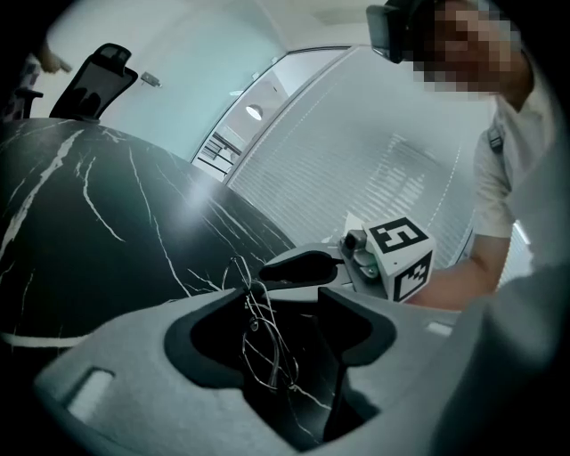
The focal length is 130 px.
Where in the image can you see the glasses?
[264,344]

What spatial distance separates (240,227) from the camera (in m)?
0.30

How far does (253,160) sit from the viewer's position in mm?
734

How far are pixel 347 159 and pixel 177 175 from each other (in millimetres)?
600

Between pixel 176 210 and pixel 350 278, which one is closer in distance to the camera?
pixel 350 278

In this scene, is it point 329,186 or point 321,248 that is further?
point 329,186

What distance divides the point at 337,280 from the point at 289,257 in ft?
0.23

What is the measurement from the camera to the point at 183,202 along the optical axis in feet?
0.70

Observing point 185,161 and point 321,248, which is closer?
point 321,248

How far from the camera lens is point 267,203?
0.63m

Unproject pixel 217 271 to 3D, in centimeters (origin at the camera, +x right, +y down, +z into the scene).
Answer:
(-8.2, 5.7, 15.3)

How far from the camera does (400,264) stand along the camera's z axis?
0.09 metres

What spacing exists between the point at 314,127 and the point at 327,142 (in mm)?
134

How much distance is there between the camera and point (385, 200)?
0.41m

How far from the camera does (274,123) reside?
71.6 cm

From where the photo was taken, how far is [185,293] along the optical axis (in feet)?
0.33

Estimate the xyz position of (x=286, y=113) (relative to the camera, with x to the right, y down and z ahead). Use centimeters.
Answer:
(1.4, -70.0, 69.8)

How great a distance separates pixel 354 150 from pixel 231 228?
567mm
